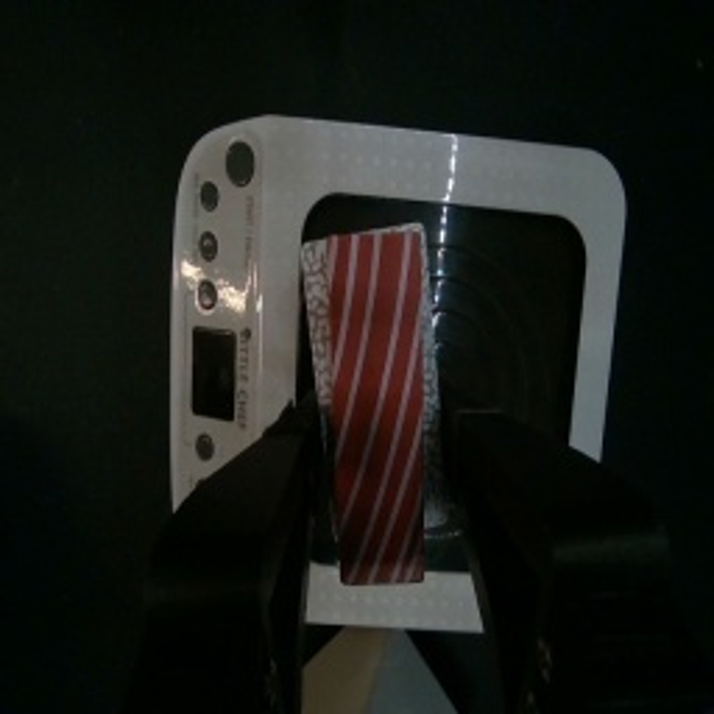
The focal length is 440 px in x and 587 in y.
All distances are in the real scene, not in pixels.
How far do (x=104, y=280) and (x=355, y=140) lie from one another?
4.72 inches

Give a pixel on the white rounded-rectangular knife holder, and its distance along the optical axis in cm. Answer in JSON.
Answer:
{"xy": [601, 336], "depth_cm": 17.9}

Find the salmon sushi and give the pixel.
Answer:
(377, 377)

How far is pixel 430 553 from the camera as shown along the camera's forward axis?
18.1cm

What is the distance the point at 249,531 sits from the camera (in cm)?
7.6

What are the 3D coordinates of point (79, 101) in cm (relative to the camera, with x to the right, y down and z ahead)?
(-12.0, -8.3, 18.8)

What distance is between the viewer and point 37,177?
0.622ft

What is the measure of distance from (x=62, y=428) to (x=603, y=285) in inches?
9.43

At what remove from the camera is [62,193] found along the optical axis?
190 mm

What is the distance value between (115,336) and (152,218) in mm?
42

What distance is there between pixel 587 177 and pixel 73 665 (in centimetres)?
27.9

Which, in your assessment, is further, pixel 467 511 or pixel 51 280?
pixel 51 280

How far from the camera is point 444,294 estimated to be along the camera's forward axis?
0.179 meters

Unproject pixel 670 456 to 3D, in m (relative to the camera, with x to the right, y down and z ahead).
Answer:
(0.151, 0.035, 0.208)

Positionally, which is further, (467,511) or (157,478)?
(157,478)

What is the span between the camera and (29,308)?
19.3 centimetres

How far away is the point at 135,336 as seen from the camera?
195 millimetres

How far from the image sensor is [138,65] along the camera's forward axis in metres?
0.187
